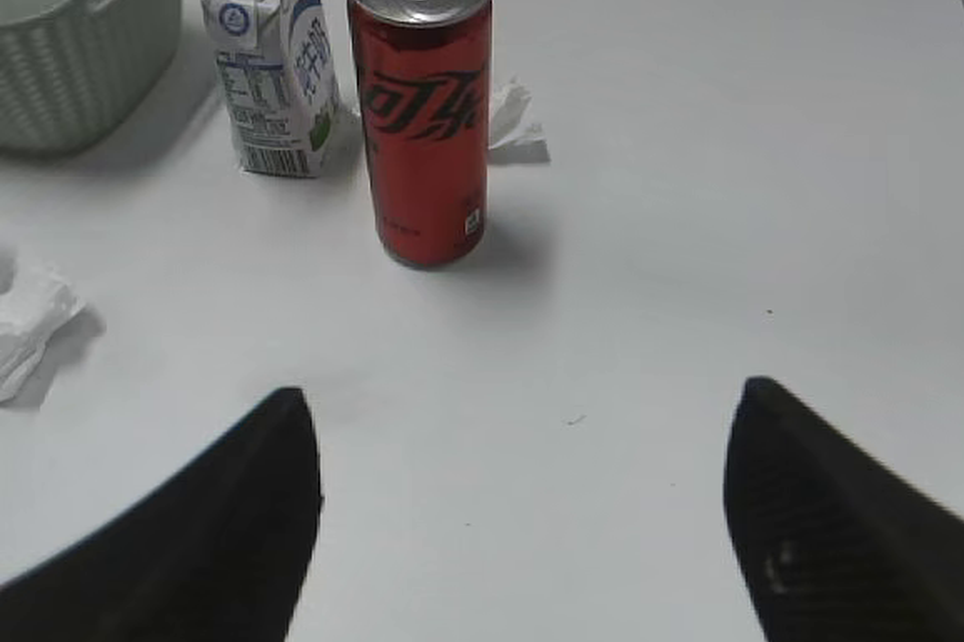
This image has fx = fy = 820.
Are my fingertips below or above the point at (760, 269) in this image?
below
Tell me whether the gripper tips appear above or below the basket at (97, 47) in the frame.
below
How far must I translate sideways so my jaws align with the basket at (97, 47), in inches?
left: 7.7 in
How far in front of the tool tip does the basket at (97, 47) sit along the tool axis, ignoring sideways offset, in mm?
~299 mm
